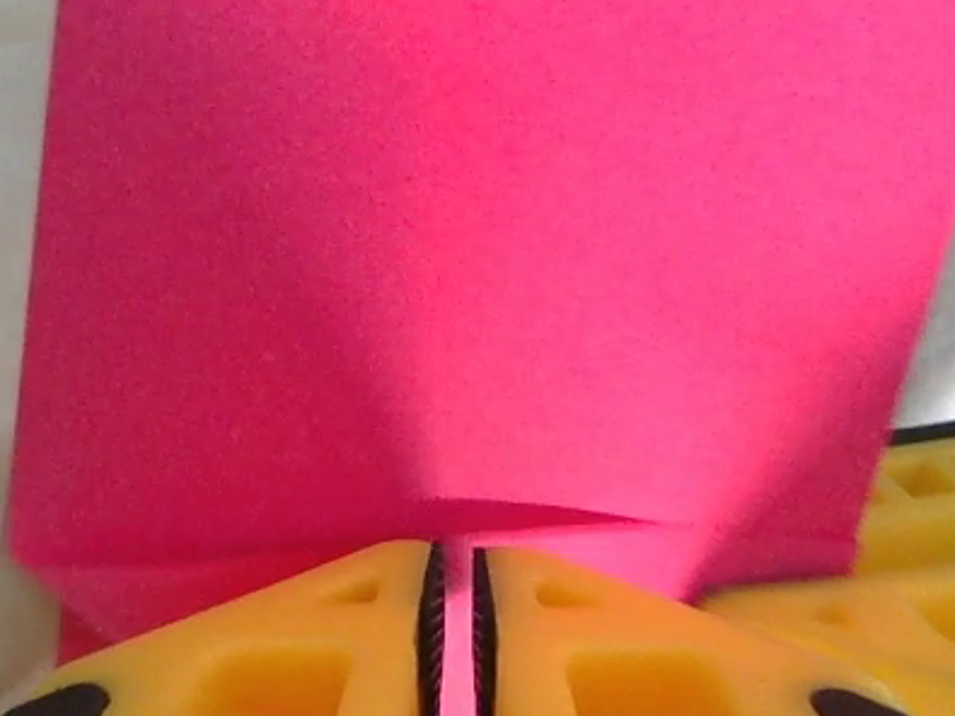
Are you pointing at the pink sheet located at 535,15 closely enough that the miss is under 3.2 cm? Return a boolean.
false
